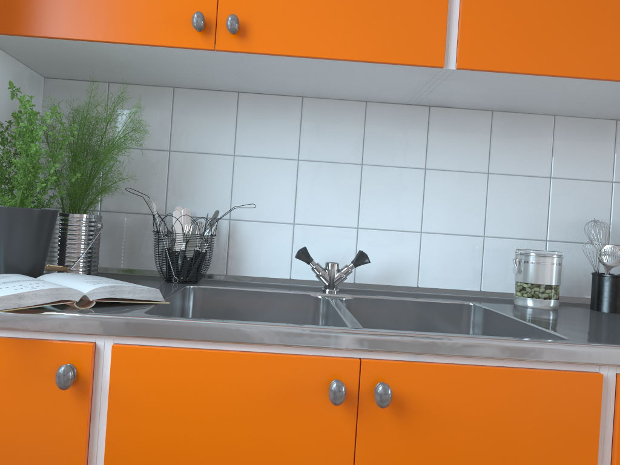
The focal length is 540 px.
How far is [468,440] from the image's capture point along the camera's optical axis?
896 millimetres

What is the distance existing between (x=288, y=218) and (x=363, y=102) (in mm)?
403

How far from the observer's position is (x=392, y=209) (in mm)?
1569

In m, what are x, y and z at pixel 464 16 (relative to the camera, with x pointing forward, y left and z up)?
(1.21, -0.38, 0.47)

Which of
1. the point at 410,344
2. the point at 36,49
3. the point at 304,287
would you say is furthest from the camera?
the point at 304,287

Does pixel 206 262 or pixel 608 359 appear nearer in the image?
pixel 608 359

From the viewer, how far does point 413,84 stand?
137cm

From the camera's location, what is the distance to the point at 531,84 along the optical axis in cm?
130

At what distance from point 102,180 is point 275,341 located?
783 millimetres

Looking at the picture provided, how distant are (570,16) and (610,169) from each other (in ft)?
1.87

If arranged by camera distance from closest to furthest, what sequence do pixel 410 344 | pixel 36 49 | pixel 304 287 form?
1. pixel 410 344
2. pixel 36 49
3. pixel 304 287

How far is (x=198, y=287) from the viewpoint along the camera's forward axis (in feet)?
4.52

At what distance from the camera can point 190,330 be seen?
2.90 feet

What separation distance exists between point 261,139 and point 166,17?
0.46 metres

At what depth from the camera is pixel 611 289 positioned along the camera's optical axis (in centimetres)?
138

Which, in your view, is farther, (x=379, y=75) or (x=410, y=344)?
(x=379, y=75)

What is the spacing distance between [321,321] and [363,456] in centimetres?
51

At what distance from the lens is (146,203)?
1423 millimetres

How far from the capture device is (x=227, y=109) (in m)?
1.56

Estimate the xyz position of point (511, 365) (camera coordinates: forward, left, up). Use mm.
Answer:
(912, -371, -236)

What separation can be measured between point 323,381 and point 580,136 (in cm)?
118

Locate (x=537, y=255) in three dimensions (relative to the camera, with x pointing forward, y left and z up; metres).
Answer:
(1.37, -0.62, -0.07)

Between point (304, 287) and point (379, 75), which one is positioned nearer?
point (379, 75)
